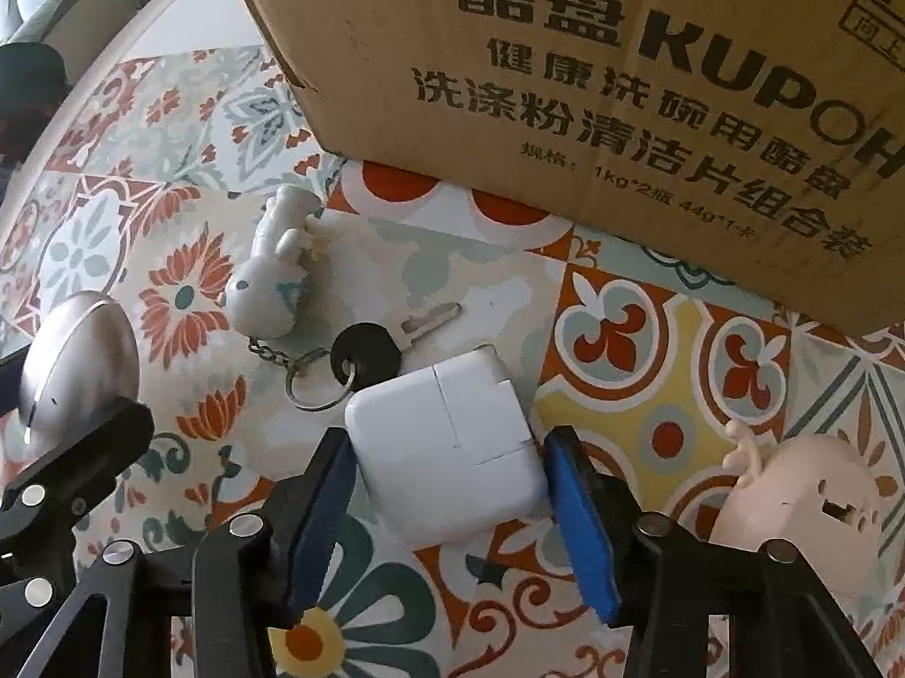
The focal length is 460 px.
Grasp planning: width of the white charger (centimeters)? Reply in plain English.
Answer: That'd be about 4.3 cm.
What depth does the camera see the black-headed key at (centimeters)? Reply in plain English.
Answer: The depth is 14.0 cm.
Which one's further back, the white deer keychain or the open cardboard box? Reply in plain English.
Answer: The white deer keychain is the more distant one.
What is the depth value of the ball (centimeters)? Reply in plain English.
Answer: Close to 9.9 cm.
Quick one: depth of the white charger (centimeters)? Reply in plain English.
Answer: Somewhere near 10.8 cm.
